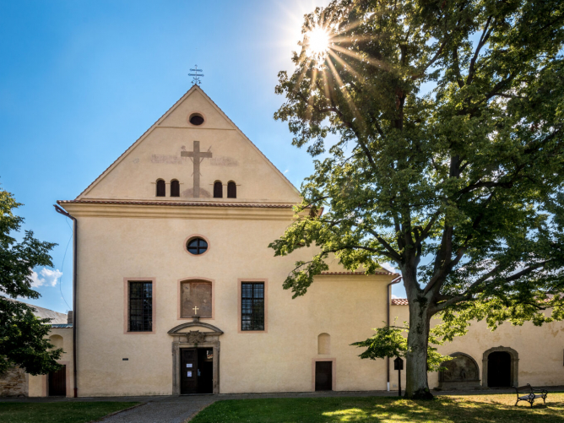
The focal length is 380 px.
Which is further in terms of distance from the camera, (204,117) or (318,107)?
(204,117)

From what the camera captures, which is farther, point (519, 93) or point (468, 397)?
point (468, 397)

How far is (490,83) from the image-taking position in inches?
486

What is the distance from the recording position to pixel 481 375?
1814cm

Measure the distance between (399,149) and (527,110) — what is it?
361 cm

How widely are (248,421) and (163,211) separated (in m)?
10.4

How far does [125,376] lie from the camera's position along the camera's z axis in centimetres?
1684

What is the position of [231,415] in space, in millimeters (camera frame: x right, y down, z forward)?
(-1558, 6328, 11760)

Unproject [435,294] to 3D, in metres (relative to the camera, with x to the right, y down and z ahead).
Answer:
(5.38, 2.91, 13.29)

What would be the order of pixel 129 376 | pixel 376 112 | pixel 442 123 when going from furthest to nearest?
pixel 129 376, pixel 376 112, pixel 442 123

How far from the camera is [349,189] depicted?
11.7 m

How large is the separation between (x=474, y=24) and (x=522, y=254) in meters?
7.16

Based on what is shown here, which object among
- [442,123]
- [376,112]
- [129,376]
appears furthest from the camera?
[129,376]

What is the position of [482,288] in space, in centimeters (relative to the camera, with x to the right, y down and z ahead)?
(612, 235, 1154)

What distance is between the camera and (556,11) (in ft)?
35.5

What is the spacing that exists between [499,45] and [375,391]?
14886 millimetres

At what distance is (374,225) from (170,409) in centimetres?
980

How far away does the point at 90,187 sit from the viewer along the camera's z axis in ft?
58.5

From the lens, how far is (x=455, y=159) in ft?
42.1

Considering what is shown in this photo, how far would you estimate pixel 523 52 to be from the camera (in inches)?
449

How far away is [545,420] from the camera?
9940mm

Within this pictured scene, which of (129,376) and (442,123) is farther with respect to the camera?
(129,376)

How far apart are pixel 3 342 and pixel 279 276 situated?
35.4ft
